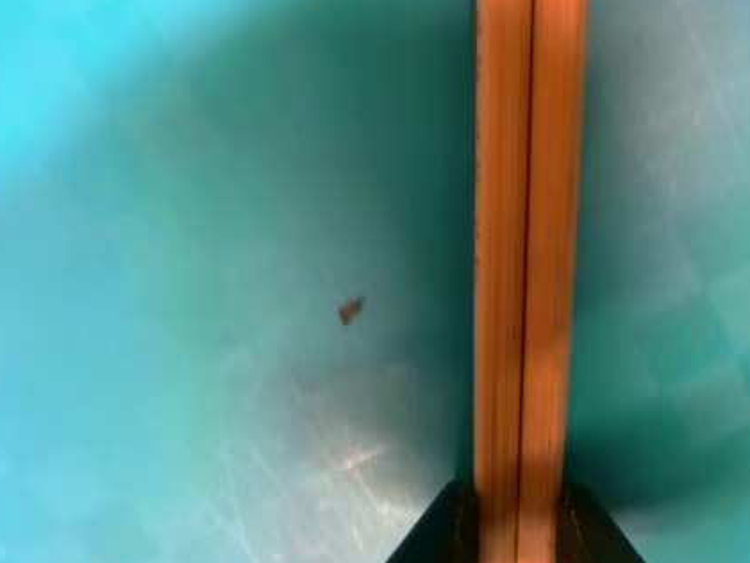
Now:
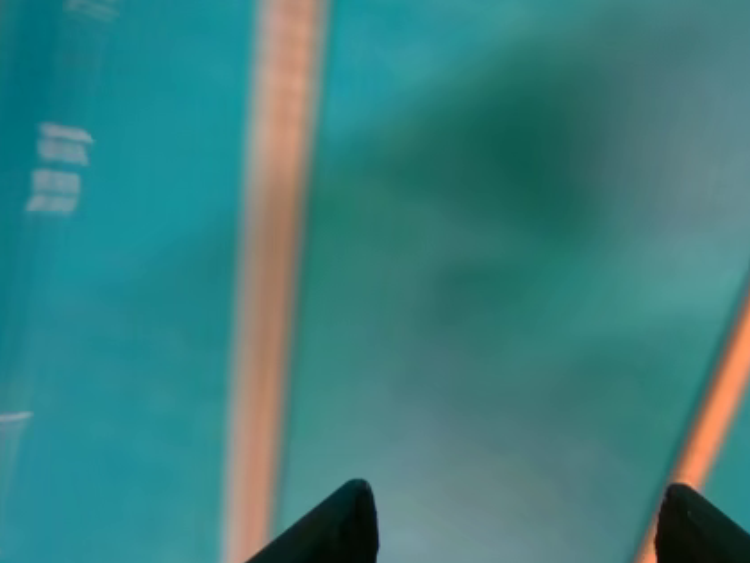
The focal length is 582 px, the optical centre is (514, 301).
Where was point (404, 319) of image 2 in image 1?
out of view
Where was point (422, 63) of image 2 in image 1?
out of view
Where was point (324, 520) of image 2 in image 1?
on the gripper
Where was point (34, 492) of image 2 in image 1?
out of view
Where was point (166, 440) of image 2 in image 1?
out of view
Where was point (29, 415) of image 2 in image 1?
out of view
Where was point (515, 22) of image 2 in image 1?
out of view
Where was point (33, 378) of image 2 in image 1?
out of view
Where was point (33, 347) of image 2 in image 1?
out of view
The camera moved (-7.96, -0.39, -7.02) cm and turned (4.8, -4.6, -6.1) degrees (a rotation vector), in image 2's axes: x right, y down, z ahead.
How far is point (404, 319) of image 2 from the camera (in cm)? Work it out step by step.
In image 1: out of view, so can't triangulate
Estimated depth ≈ 17.1 cm
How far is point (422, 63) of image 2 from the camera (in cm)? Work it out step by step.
In image 1: out of view, so can't triangulate
Estimated depth ≈ 15.7 cm
